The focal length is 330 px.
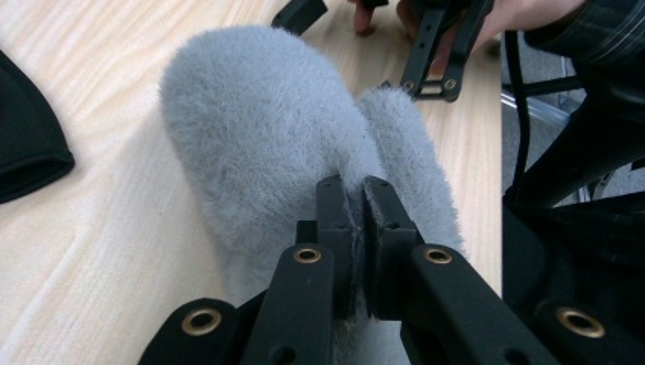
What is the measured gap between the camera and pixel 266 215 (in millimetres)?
116

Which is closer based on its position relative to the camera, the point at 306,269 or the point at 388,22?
the point at 306,269

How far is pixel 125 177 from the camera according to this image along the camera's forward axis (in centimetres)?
17.2

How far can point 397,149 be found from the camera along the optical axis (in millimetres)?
133

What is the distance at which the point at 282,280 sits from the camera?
64 mm

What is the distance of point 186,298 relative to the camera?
0.512 feet

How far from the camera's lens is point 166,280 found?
0.515 ft

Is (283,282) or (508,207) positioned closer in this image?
(283,282)

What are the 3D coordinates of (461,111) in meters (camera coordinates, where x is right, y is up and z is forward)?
(0.109, 0.056, 0.258)

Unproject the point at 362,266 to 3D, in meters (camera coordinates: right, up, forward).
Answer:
(0.011, -0.023, 0.089)

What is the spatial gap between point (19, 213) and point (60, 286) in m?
0.04

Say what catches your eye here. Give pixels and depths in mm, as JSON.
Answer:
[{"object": "grey mitten", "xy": [266, 137], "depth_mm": 118}]

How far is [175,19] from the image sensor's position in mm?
225

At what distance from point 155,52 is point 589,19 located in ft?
0.98

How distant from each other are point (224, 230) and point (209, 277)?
5.0cm

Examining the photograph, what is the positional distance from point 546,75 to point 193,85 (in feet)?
5.96

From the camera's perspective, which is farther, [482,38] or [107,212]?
[482,38]

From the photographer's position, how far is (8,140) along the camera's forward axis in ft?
0.48
